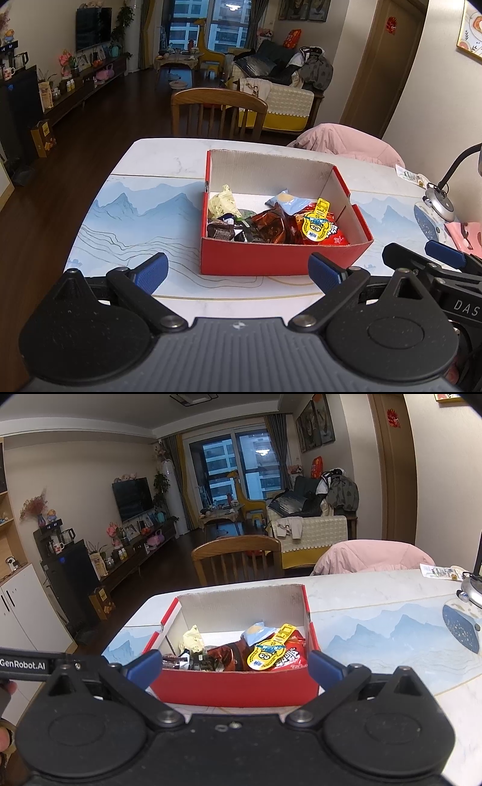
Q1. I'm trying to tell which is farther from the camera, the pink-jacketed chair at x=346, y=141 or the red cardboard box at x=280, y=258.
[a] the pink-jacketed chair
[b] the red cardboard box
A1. a

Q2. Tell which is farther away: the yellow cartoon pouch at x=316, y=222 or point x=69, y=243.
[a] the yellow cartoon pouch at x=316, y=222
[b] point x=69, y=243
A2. b

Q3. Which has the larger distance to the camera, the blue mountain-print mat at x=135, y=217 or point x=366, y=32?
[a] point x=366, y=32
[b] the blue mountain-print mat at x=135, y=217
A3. a

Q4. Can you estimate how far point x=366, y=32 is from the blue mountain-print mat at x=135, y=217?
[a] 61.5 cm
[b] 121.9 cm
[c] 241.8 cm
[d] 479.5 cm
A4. c

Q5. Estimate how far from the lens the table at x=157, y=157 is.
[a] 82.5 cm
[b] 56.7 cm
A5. b

